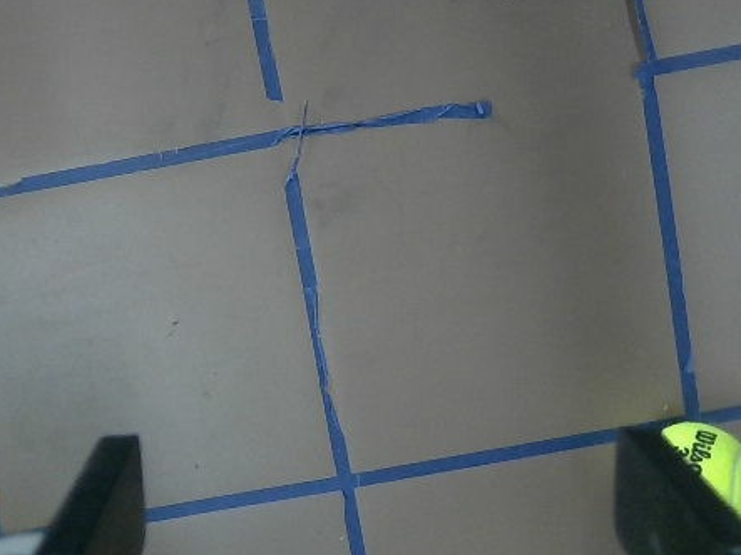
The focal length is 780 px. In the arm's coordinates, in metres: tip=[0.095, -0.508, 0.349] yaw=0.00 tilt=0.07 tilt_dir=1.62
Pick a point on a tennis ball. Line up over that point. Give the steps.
Tennis ball: at (711, 452)
Going straight down, the gripper lands at: (342, 241)
Error right in the image ~ 0.224 m
Error up in the image ~ -0.132 m
Image right, in the arm's axes = (cos(yaw), sin(yaw)) = (cos(0.00), sin(0.00)) = (1.000, 0.000)
Image up, in the arm's axes = (-sin(yaw), cos(yaw)) = (0.000, 1.000)
Move = error right * image right + error up * image up = 0.224 * (1.000, 0.000) + (-0.132) * (0.000, 1.000) = (0.224, -0.132) m
Goal = tip + move = (0.095, -0.508) + (0.224, -0.132) = (0.319, -0.640) m
Distance to move = sqrt(0.224**2 + (-0.132)**2) = 0.260 m
Lined up to begin with (within 0.02 m)? 0.260 >= 0.02, so no
